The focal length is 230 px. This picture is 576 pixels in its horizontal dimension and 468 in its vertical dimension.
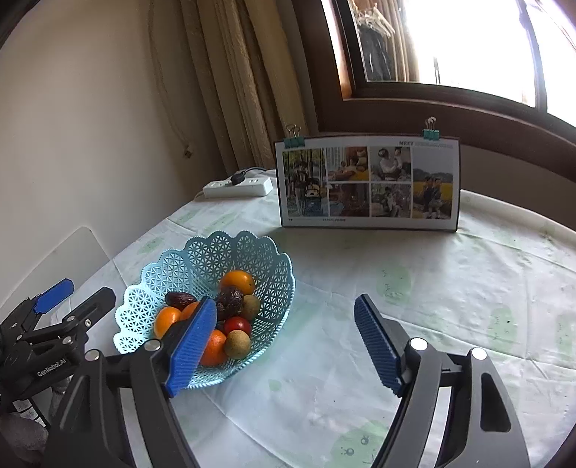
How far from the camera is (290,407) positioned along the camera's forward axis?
15.6 centimetres

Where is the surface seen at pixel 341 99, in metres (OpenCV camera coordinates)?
(0.182, -0.451, 0.660)

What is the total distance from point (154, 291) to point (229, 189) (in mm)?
329

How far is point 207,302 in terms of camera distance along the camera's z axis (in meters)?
0.108

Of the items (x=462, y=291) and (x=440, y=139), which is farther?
(x=440, y=139)

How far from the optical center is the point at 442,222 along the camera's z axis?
0.295 metres

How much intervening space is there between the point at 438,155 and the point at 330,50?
57.4cm

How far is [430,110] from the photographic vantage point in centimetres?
50.1

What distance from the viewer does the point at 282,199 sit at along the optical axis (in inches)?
14.75

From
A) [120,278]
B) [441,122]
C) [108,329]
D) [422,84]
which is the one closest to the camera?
[108,329]

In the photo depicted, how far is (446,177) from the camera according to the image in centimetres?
27.4

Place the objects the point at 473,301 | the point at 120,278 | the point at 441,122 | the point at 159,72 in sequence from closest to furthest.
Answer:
the point at 473,301 → the point at 120,278 → the point at 441,122 → the point at 159,72

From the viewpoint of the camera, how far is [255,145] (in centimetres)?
77.9

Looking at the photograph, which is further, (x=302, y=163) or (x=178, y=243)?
(x=178, y=243)

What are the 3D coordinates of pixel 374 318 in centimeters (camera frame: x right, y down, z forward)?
(3.8, 3.7, 9.1)

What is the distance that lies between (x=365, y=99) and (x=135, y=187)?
835 mm

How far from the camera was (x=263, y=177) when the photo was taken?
56.8 cm

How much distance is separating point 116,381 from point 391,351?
0.105 m

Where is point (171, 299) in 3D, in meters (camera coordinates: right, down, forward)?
(-0.140, 0.079, 0.242)

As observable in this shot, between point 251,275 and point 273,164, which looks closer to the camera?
point 251,275

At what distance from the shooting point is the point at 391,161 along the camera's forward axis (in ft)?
0.978

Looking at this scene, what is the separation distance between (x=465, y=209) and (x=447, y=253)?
13.6 cm

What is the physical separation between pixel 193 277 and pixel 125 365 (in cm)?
25.1
